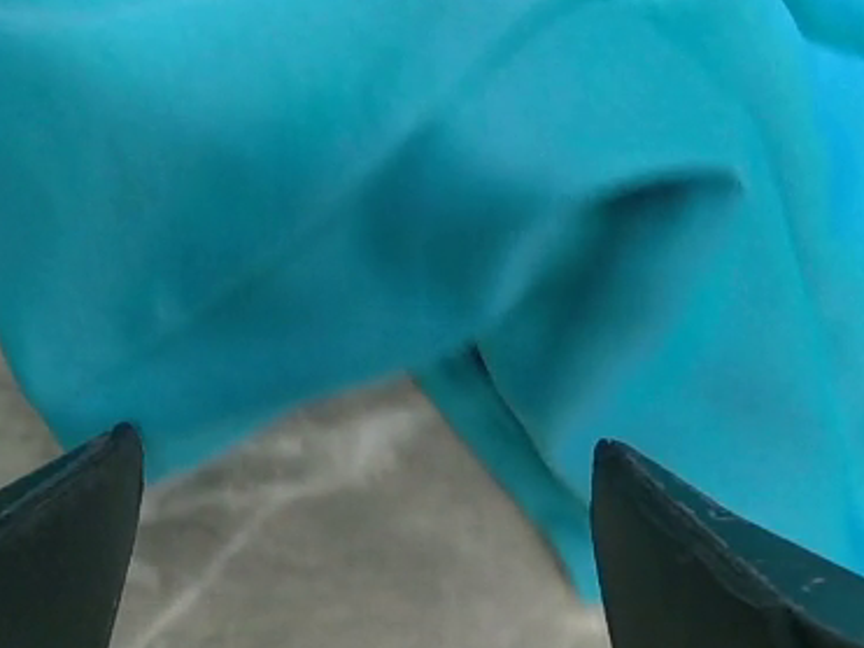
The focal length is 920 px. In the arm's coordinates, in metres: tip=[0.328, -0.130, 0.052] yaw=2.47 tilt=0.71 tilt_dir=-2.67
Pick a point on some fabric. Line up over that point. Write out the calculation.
Fabric: at (317, 87)
Going straight down, the gripper lands at: (323, 410)
Gap right in the image ≈ -0.005 m
Gap up in the image ≈ 0.057 m
Image right, in the arm's axes = (cos(yaw), sin(yaw)) = (cos(2.47), sin(2.47)) = (-0.783, 0.622)
Image up, in the arm's axes = (-sin(yaw), cos(yaw)) = (-0.622, -0.783)
Move = gap right × image right + gap up × image up = -0.005 × (-0.783, 0.622) + 0.057 × (-0.622, -0.783) = (-0.032, -0.048) m
Target = tip + move = (0.328, -0.130) + (-0.032, -0.048) = (0.296, -0.178) m
Distance to move = √((-0.032)² + (-0.048)²) = 0.058 m
Already lined up (within 0.02 m)? 0.058 ≥ 0.02, so no
